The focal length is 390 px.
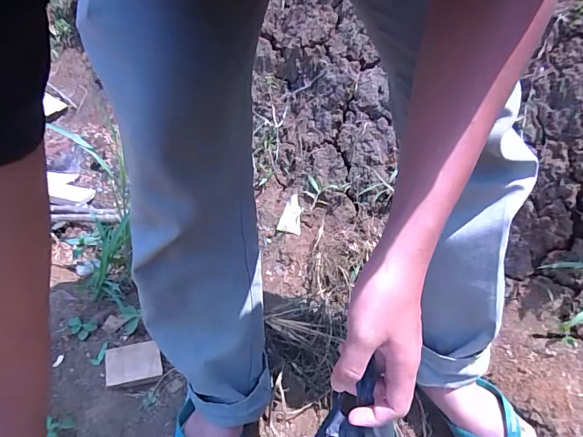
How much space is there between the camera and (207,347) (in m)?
0.51

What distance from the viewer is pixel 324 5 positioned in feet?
3.79

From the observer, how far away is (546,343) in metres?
0.67

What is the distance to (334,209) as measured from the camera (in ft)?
3.18

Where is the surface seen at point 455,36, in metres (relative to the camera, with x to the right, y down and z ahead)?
(0.131, -0.145, 0.313)

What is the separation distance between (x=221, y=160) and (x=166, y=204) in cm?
7.3

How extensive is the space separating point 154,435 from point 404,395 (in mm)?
489

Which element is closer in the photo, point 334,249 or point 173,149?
point 173,149

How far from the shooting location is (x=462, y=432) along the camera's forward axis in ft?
1.83

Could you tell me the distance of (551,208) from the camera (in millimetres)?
746

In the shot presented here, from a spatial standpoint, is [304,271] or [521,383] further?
[304,271]

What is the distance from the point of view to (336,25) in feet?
3.70

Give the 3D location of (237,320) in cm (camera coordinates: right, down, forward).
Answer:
(-7.1, 13.4, 51.7)

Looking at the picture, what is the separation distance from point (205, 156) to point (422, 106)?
0.701 ft

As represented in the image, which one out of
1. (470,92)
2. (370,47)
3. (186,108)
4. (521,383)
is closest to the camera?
(470,92)

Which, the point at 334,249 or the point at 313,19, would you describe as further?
the point at 313,19

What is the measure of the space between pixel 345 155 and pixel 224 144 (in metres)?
0.63

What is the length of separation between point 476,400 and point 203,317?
41.9 cm

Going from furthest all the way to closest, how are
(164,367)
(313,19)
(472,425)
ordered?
(313,19) > (164,367) > (472,425)

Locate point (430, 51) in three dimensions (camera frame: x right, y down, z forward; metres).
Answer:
(0.118, -0.141, 0.332)

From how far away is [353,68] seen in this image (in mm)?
1040

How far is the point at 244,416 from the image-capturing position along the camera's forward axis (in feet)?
1.94

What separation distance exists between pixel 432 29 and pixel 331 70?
79.5cm
